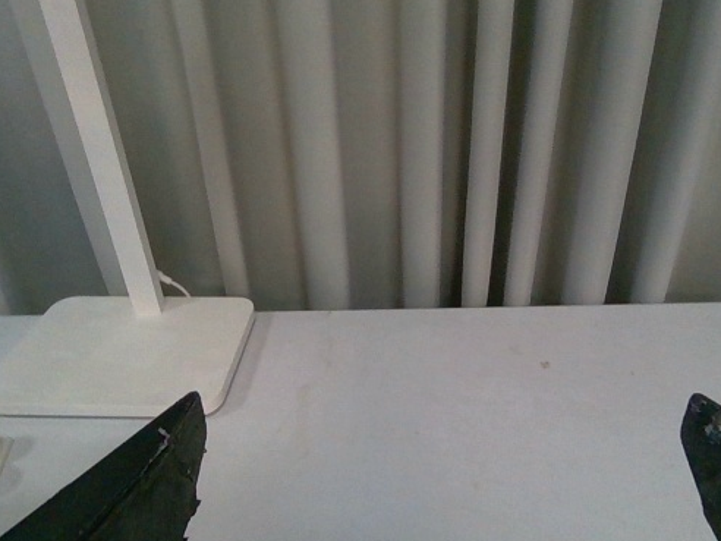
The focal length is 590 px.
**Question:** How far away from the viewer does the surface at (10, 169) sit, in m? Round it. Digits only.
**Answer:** 0.61

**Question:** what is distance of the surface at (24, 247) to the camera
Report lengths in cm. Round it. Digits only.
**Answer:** 66

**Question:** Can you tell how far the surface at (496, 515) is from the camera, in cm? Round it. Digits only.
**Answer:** 39

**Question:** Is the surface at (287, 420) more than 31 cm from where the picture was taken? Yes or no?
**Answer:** yes

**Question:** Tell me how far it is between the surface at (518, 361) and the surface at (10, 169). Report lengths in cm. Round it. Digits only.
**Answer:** 55

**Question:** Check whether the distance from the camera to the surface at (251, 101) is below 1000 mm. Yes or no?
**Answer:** yes

